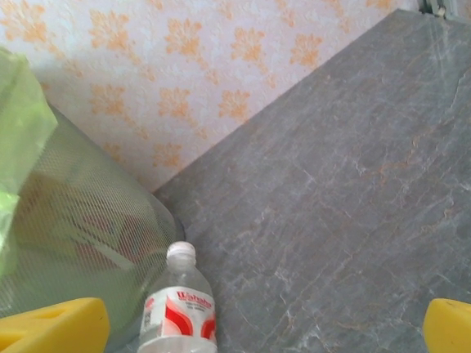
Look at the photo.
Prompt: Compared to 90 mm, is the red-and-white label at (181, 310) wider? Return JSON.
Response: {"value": false}

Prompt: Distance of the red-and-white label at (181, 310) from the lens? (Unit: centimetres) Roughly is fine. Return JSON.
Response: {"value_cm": 29}

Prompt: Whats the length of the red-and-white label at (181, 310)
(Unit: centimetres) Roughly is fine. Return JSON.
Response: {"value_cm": 7}

